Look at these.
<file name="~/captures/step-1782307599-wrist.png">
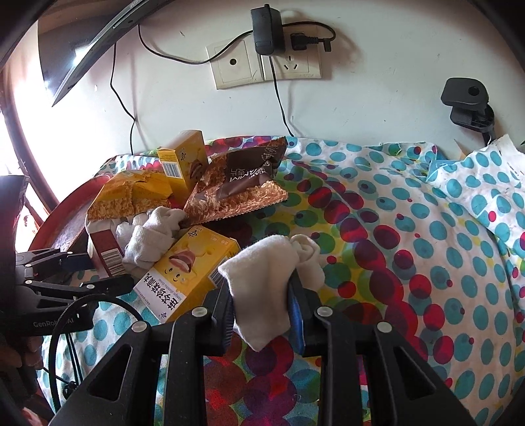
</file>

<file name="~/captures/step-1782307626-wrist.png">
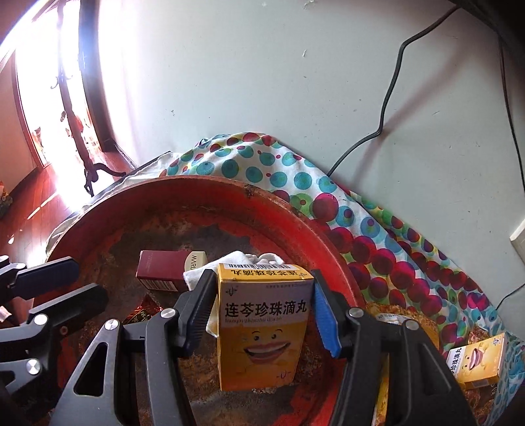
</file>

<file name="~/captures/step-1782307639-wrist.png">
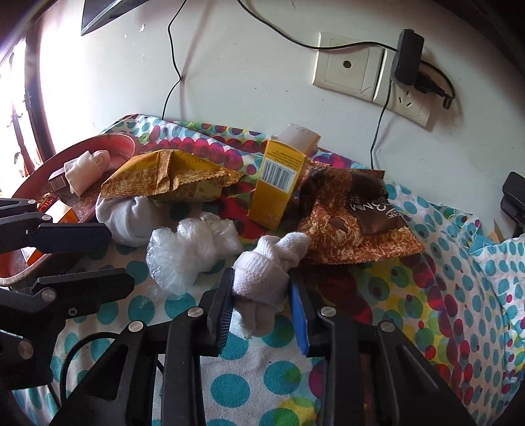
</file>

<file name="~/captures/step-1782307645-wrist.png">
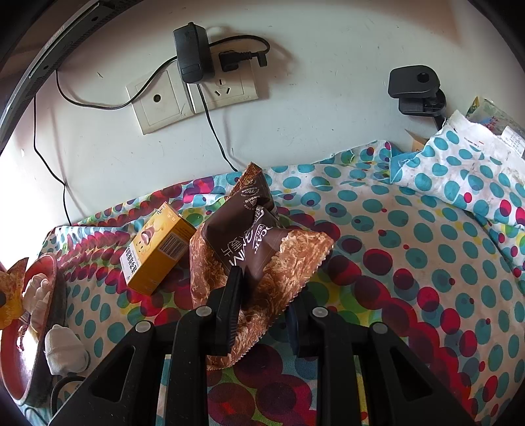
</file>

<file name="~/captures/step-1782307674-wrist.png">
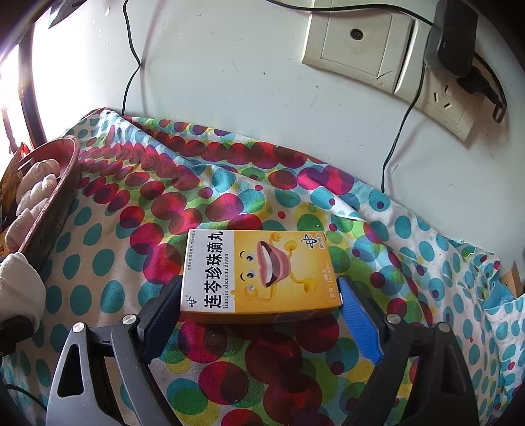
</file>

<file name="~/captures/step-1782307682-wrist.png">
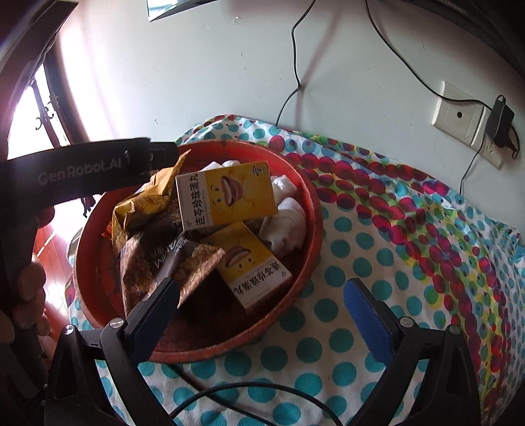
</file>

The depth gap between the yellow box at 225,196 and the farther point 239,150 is 14.1 cm.
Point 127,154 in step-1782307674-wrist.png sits 21.2 cm from the camera.
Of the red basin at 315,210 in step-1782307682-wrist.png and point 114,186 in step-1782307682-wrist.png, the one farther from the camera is the red basin at 315,210 in step-1782307682-wrist.png.
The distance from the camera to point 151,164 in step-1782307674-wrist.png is 19.7 cm.
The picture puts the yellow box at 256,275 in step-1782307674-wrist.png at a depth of 10.4 cm.
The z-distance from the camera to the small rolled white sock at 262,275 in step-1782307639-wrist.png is 10.1 cm.
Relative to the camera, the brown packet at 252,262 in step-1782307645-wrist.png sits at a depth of 11.0 cm.
